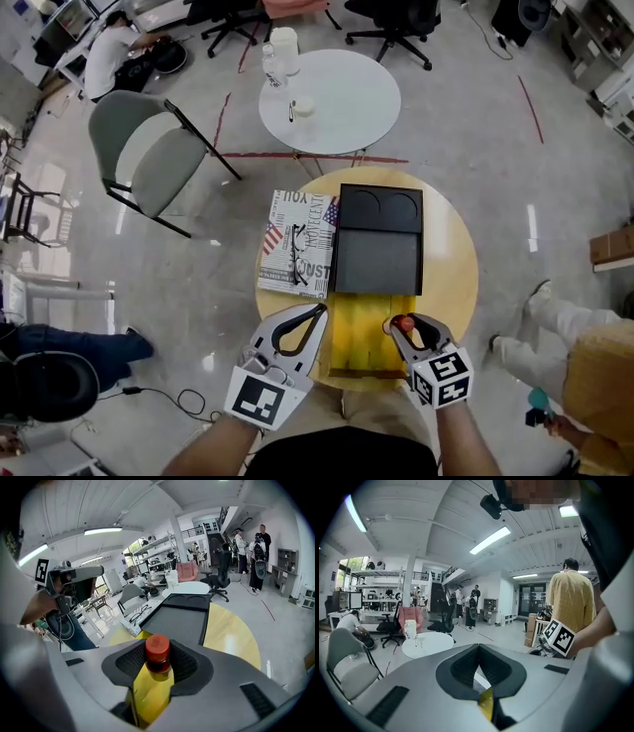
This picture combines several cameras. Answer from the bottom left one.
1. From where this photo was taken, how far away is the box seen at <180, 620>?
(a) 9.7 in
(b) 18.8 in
a
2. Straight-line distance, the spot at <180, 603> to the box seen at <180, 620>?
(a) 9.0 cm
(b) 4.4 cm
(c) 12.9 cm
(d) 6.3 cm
a
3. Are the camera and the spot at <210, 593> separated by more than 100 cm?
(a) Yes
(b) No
a
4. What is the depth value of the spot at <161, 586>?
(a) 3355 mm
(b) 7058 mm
a
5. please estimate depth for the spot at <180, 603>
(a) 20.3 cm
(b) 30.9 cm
b
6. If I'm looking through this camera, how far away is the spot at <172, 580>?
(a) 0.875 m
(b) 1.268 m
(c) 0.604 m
c
